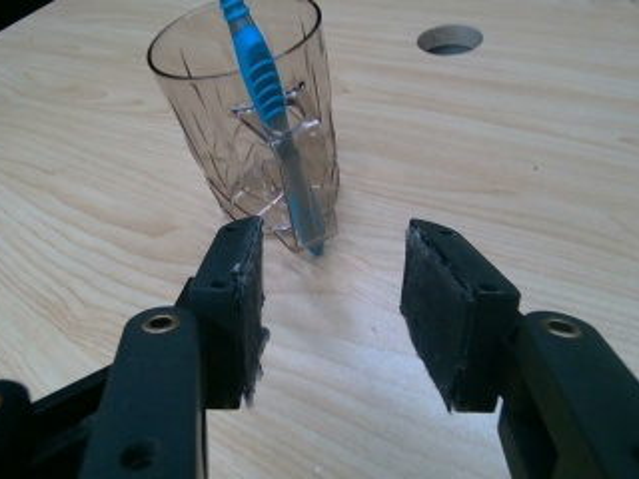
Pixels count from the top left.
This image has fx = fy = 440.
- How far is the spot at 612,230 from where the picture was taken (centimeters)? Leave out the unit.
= 21.2
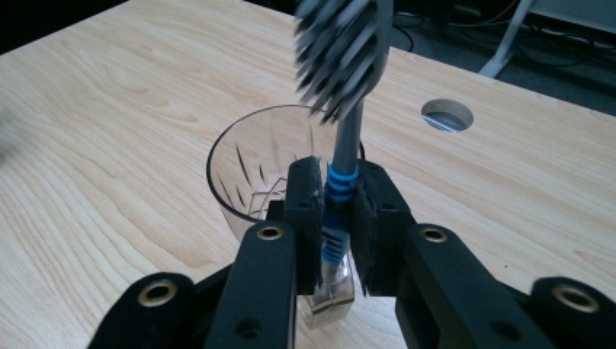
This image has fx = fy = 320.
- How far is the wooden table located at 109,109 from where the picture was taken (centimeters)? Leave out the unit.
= 35.2
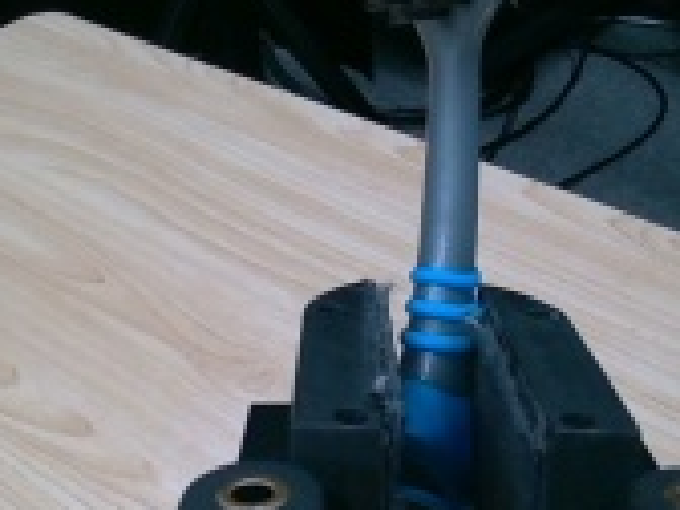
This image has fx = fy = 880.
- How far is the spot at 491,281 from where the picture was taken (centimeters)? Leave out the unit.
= 39.2
